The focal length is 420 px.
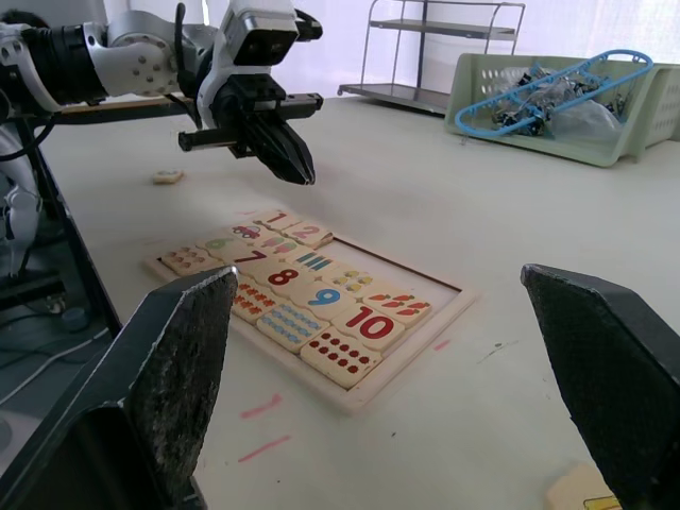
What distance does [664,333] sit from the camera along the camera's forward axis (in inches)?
2.53

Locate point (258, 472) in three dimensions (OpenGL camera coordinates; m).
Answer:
(-0.031, -0.087, -0.162)

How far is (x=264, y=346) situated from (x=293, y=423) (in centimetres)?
5.1

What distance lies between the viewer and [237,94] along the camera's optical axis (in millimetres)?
309

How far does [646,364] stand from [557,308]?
0.025 m

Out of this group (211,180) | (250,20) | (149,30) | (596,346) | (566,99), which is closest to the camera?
(596,346)

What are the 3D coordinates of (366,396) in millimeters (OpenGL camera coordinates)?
(13, -67, -193)

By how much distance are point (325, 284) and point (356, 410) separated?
9.8 centimetres

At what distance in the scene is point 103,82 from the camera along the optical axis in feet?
1.139

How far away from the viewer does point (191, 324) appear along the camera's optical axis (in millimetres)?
75

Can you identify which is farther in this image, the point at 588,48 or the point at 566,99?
the point at 588,48

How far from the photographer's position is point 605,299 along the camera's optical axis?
7.3 cm

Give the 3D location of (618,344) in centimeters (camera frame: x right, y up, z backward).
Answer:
(4.7, -1.5, -6.8)

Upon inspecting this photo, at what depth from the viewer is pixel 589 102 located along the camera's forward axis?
57.8cm

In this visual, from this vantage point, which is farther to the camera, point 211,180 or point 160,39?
point 211,180

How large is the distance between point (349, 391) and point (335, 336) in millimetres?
37

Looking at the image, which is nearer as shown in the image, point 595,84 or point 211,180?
point 211,180

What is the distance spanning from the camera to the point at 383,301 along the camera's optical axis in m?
0.253

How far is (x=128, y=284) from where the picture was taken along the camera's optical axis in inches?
10.92

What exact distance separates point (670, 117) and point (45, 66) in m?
0.725

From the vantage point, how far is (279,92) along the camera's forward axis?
12.55 inches

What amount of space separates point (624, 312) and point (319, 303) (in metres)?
0.192

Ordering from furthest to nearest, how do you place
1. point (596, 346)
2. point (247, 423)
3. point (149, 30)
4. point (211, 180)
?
point (211, 180)
point (149, 30)
point (247, 423)
point (596, 346)
